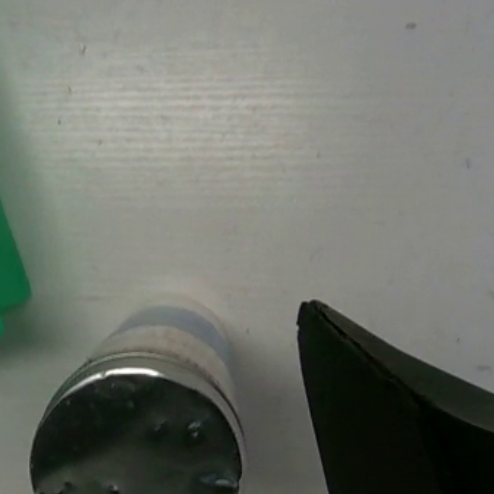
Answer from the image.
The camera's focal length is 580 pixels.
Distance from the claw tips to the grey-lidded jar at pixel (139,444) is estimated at 3.4 centimeters.
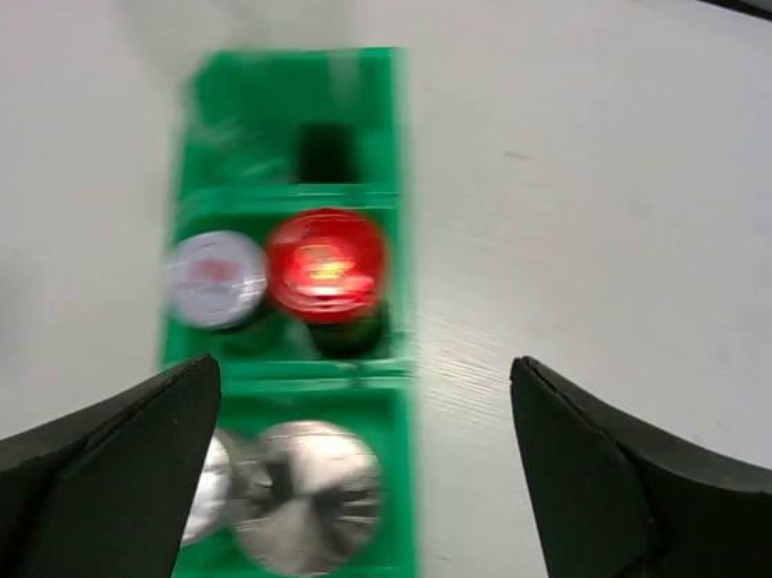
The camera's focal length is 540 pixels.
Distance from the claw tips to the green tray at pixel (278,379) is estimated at 20.2 centimeters.
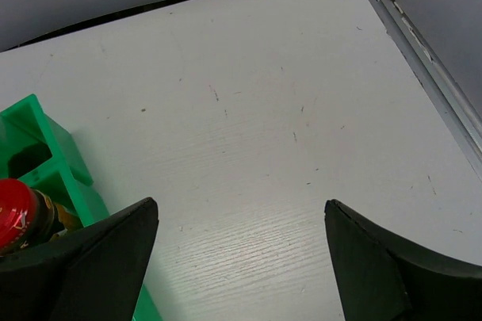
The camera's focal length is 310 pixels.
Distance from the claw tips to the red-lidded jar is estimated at 21.5 centimeters.
